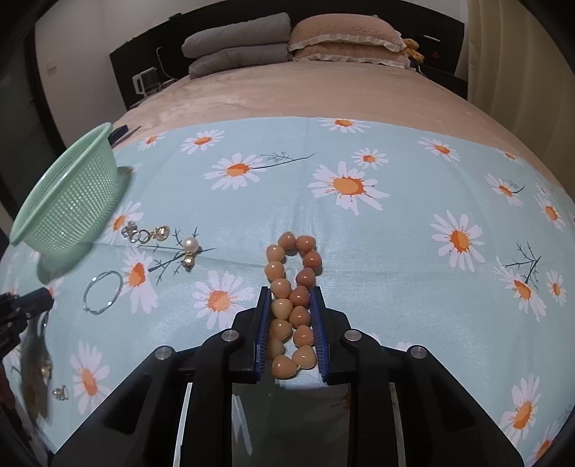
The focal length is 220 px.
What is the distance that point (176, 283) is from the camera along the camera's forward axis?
13.4 cm

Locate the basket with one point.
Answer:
(68, 201)

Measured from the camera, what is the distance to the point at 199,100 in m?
0.447

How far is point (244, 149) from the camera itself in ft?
0.751

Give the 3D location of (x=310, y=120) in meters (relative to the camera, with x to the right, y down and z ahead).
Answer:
(0.031, -0.157, 0.264)

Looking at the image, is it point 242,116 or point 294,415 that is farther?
point 242,116

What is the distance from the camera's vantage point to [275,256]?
13.6cm

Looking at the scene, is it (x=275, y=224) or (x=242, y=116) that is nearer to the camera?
(x=275, y=224)

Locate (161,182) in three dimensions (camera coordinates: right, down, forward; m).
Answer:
(-0.136, -0.062, 0.208)

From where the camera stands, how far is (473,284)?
0.358 feet

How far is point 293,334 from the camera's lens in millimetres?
108

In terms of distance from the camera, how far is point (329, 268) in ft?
0.435

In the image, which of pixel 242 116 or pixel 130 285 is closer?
pixel 130 285

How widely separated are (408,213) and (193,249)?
0.162 metres

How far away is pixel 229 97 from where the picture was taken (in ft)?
1.319

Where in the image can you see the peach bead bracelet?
(293,273)

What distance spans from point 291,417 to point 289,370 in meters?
0.025

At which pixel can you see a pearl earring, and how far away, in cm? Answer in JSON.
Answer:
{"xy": [189, 248], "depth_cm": 14.5}

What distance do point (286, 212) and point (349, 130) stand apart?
158mm

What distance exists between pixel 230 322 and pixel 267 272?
0.037 meters
